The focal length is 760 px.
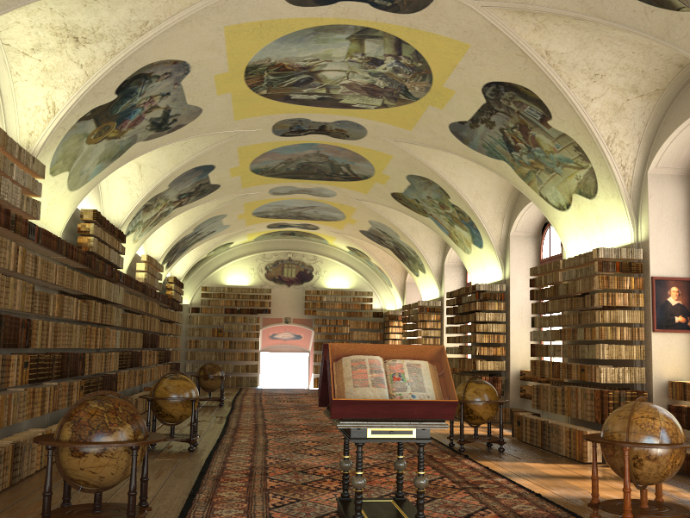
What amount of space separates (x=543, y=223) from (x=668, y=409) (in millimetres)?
8885

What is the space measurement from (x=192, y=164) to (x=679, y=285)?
41.1 ft

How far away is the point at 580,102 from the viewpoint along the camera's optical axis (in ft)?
43.6

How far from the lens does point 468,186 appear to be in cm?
2093

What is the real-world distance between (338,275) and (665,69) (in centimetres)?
2738

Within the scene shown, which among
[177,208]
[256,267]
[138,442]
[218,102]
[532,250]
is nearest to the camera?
[138,442]

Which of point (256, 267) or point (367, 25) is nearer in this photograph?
point (367, 25)

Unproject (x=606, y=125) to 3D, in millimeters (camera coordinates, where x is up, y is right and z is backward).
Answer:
(2395, 4683, -13563)

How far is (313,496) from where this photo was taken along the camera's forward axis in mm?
9859

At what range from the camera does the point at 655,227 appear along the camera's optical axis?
543 inches

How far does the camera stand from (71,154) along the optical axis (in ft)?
46.9

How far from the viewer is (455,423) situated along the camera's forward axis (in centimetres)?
2040

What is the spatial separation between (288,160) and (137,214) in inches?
183

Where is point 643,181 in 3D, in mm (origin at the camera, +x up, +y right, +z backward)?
(1437, 5539, -13992)

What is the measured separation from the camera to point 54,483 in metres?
10.7

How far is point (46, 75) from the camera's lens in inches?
488

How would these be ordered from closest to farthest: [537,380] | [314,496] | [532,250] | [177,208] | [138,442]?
[138,442] → [314,496] → [537,380] → [532,250] → [177,208]

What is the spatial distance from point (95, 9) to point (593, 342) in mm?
11256

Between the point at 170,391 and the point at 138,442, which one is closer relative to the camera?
the point at 138,442

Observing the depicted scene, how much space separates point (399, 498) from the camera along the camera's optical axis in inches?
345

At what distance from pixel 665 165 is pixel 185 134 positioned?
10358 millimetres

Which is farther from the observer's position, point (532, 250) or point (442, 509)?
point (532, 250)

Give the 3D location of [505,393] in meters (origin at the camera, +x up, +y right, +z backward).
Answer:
(-3.81, 4.55, -21.54)
